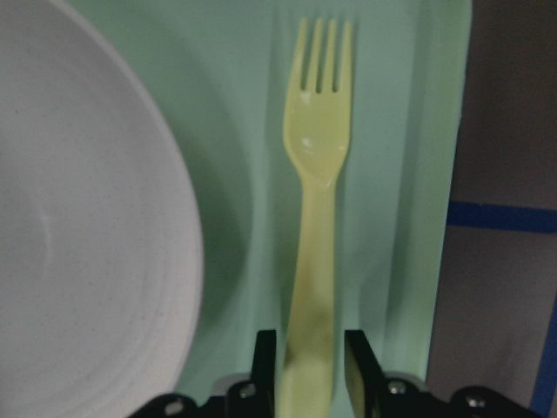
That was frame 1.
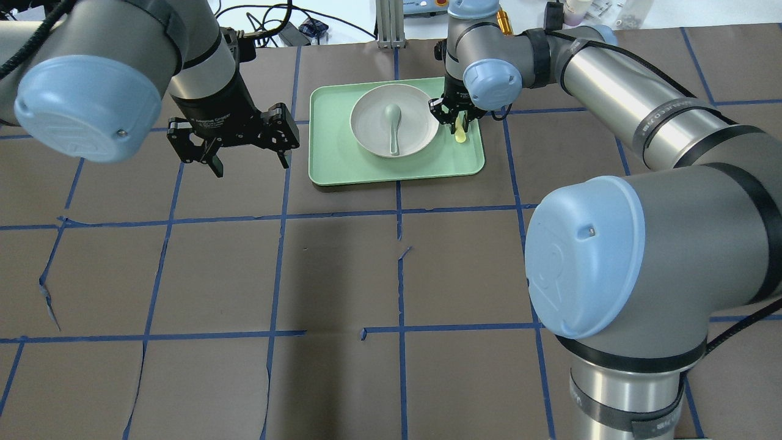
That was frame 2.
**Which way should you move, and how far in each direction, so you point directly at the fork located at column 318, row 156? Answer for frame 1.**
0.1 inches right, 3.1 inches up.

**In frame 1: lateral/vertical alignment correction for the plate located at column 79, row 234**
3.6 inches left, 1.9 inches up.

